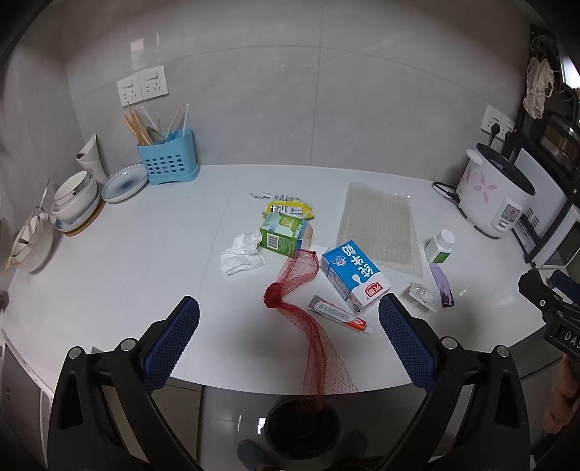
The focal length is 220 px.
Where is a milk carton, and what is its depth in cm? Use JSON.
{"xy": [355, 277], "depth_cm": 33.0}
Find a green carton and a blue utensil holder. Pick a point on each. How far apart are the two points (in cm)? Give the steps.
Green carton: pixel (285, 233), depth ~ 37.6 cm
Blue utensil holder: pixel (172, 161), depth ~ 50.7 cm
Gap in the image plane ~ 35.8 cm
Depth gap = 50.7 - 37.6 = 13.1 cm
Straight-line distance = sqrt(gap in the image plane**2 + depth gap**2) = sqrt(35.8**2 + 13.1**2) = 38.1 cm
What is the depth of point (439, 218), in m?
0.489
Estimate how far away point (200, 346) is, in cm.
28.8
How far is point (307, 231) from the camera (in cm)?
38.3
